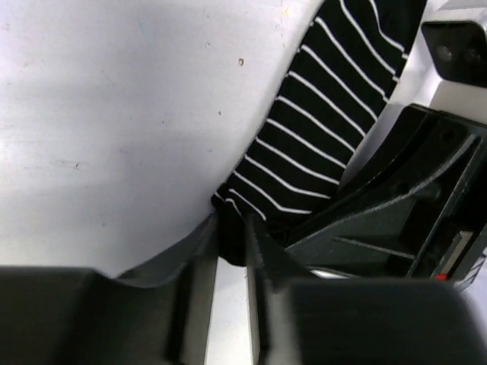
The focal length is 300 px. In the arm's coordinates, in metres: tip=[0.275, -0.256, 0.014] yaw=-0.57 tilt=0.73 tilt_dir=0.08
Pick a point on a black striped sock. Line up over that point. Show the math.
Black striped sock: pixel (344, 72)
Going straight down, the gripper lands at: (230, 219)
Error right in the picture ≈ 0.067 m
Error up in the picture ≈ 0.066 m
Picture right, in the arm's axes = (cos(yaw), sin(yaw)) = (cos(-0.57), sin(-0.57)) = (0.842, -0.540)
Picture up, in the arm's axes = (-sin(yaw), cos(yaw)) = (0.540, 0.842)
Move = error right · picture right + error up · picture up = 0.067 · (0.842, -0.540) + 0.066 · (0.540, 0.842) = (0.092, 0.019) m
New position = tip + move = (0.275, -0.256) + (0.092, 0.019) = (0.367, -0.237) m
Distance to move = √(0.092² + 0.019²) = 0.094 m
Already lined up (within 0.02 m)? 0.094 ≥ 0.02, so no
